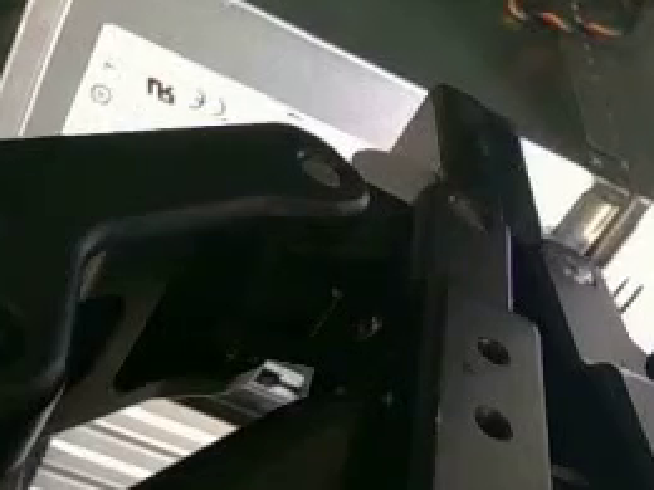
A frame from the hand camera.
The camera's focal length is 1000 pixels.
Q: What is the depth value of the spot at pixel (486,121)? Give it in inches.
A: ~5.8 inches
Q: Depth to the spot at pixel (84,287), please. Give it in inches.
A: ~3.5 inches
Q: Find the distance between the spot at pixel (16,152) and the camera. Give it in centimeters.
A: ~9.2 centimeters
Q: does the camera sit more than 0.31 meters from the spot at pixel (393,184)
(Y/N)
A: N
